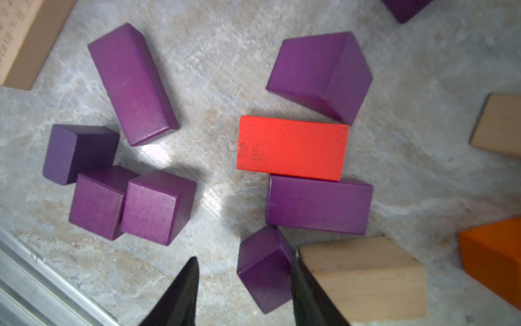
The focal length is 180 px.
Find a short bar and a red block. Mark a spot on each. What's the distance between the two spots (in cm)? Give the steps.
Short bar: pixel (318, 205), depth ~ 10.7 cm
Red block: pixel (292, 147), depth ~ 10.2 cm
Offset across the image ~ 3.5 cm
Depth offset = 10.7 - 10.2 = 0.5 cm
Distance = sqrt(offset across the image**2 + depth offset**2) = sqrt(3.5**2 + 0.5**2) = 3.5 cm
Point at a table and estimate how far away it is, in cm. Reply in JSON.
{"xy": [225, 70], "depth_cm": 11.3}
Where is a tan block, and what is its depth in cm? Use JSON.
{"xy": [363, 276], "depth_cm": 9.8}
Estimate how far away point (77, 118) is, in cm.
12.3
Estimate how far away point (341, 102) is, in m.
0.094
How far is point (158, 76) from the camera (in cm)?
11.2
